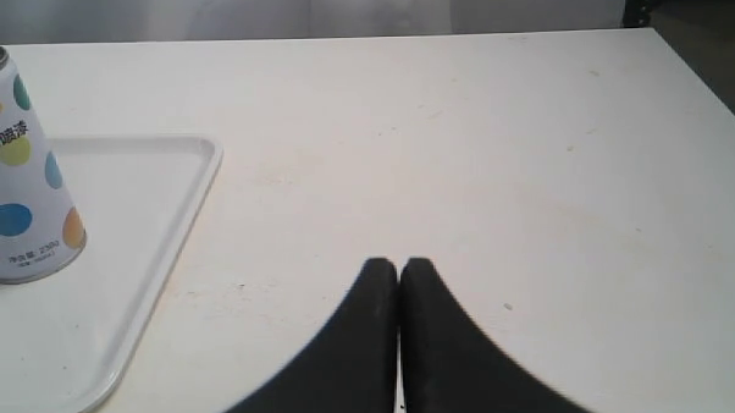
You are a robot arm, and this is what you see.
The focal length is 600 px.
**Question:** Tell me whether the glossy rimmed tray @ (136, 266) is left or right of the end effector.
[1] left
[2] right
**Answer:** 1

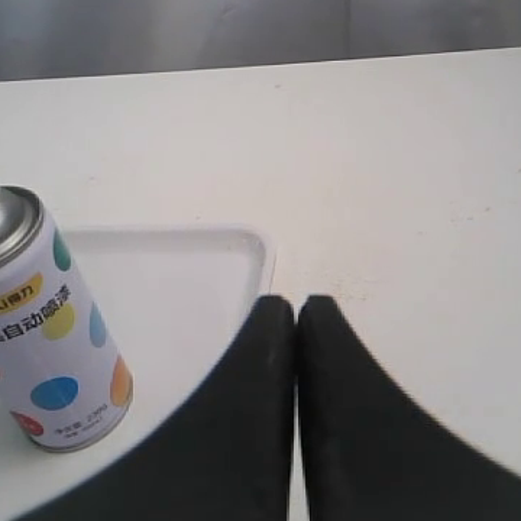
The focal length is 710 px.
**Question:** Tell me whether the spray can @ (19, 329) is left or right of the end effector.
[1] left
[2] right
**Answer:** 1

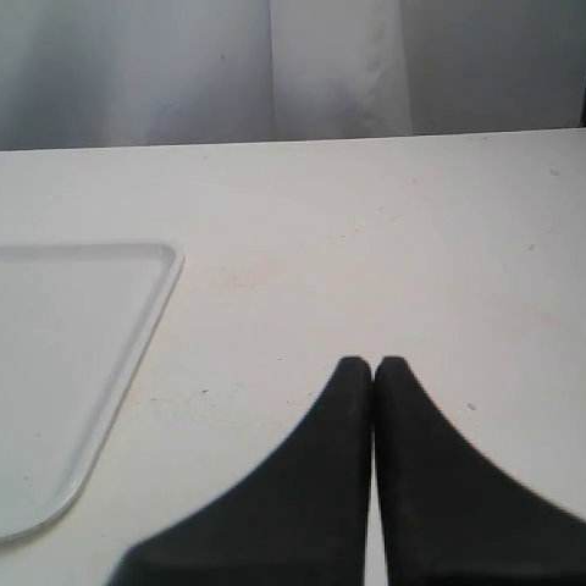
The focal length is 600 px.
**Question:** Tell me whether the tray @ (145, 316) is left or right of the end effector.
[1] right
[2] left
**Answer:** 2

